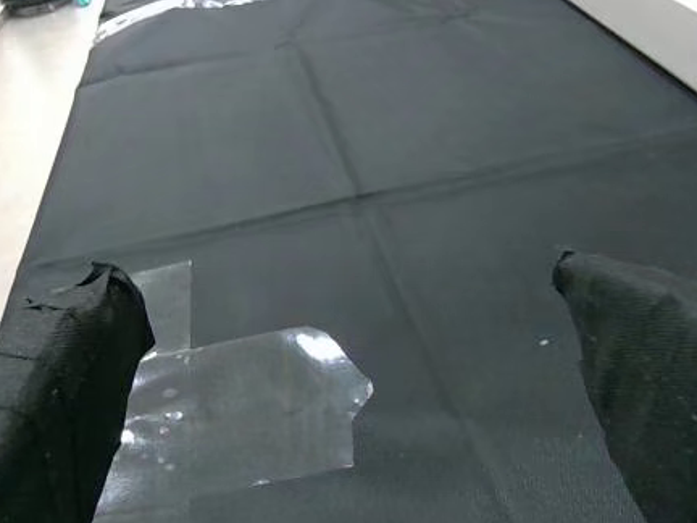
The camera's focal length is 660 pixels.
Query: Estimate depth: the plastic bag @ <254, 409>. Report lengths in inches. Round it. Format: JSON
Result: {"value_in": 8}
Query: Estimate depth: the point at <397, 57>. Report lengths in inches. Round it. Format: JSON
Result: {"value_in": 16}
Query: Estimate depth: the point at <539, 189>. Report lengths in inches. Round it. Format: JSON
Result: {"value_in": 11}
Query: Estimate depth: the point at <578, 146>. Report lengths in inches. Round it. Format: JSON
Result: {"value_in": 12}
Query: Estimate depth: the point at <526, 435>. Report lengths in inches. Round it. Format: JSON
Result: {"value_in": 7}
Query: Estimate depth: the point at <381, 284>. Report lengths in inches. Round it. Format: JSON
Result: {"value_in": 9}
